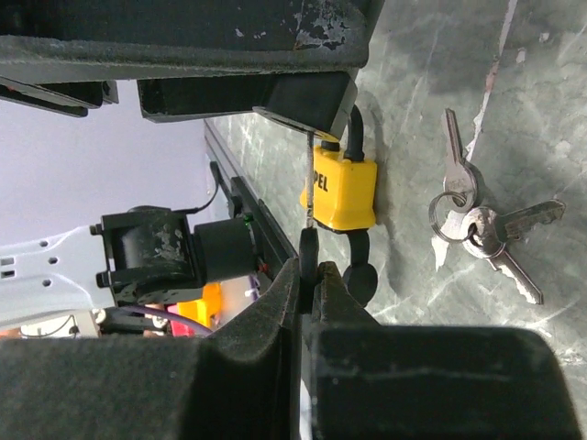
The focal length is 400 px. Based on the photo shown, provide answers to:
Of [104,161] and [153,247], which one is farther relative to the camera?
[104,161]

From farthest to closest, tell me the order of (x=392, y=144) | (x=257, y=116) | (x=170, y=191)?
(x=170, y=191)
(x=257, y=116)
(x=392, y=144)

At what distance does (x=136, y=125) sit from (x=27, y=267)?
33.3cm

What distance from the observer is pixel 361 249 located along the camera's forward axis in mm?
203

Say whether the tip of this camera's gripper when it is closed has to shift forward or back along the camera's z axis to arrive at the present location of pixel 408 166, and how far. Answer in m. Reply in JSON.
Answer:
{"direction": "forward", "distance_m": 0.030}

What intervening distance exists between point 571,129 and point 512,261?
0.159 ft

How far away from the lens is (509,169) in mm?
128

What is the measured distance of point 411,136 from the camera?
17.4 centimetres

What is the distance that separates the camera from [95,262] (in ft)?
1.139

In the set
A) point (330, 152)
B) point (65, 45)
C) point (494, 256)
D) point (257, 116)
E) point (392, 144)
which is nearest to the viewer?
point (65, 45)

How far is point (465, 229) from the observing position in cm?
14.8

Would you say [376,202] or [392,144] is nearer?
[392,144]

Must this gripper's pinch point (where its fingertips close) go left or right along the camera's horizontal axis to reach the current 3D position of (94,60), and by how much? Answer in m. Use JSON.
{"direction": "left", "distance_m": 0.048}

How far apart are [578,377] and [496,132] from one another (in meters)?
0.083

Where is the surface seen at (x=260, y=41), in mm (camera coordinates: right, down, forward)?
(-8, -41, 93)

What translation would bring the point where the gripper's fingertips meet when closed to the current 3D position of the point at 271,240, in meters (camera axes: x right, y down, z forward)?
(-0.029, 0.002, 0.236)

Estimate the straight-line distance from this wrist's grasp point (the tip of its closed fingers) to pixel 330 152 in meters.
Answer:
0.082

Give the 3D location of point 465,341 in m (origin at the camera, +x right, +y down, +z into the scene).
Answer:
(0.014, 0.010, 0.032)

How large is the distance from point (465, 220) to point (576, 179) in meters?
0.045

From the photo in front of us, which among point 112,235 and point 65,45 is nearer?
point 65,45

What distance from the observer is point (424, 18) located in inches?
6.07

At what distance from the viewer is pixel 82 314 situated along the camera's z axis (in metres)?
0.841

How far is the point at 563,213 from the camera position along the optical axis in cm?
11.2

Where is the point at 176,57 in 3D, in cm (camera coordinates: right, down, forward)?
(-2.5, -3.5, 8.8)

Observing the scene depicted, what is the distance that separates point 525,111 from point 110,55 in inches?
4.55

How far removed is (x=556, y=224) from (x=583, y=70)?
4.5 centimetres

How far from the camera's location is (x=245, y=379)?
4.6cm
